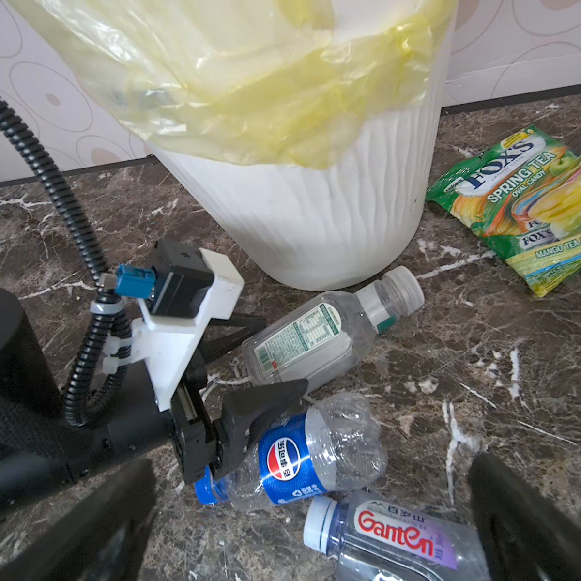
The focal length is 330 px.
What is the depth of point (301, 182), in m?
0.197
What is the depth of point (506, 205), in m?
0.310
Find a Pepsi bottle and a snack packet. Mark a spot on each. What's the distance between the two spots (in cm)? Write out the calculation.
Pepsi bottle: at (320, 452), depth ≈ 23.0 cm
Snack packet: at (533, 196), depth ≈ 30.4 cm
Difference across the image ≈ 27.6 cm
Depth difference = 30.4 − 23.0 = 7.4 cm
Straight-line distance = √(difference across the image² + depth difference²) = √(27.6² + 7.4²) = 28.6 cm
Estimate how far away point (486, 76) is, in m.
0.405
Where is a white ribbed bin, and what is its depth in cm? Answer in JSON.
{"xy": [324, 226], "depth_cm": 24.1}
